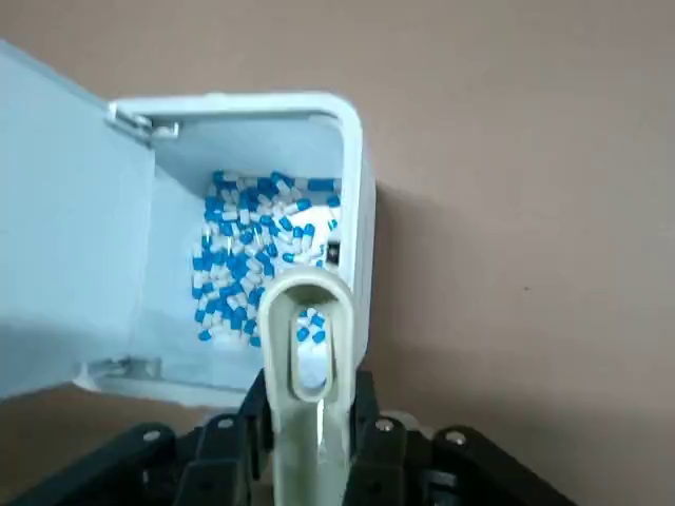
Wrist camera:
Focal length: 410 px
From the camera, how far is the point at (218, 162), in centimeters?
28.3 cm.
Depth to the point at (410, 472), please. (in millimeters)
Looks like 95 mm.
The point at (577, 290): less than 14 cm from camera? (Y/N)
N
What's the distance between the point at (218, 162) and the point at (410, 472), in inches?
~9.6 in
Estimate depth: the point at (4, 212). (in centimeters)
Depth: 15.4 cm.
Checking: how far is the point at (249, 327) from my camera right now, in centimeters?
About 30.4 cm from the camera.
